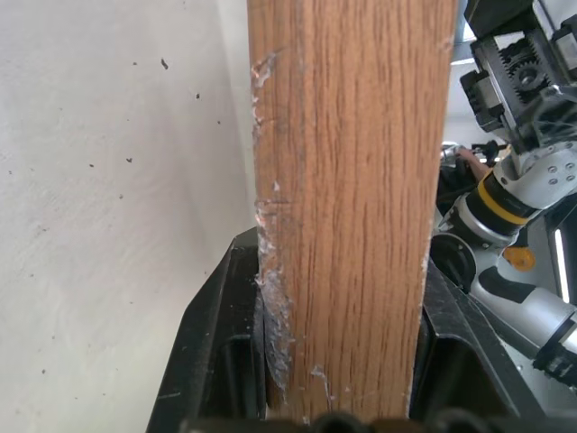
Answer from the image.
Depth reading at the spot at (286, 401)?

Estimated at 0.065 m.

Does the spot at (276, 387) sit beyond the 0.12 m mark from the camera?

No

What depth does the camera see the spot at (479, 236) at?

It's 0.328 m away.

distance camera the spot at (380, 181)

Depth: 0.055 m.

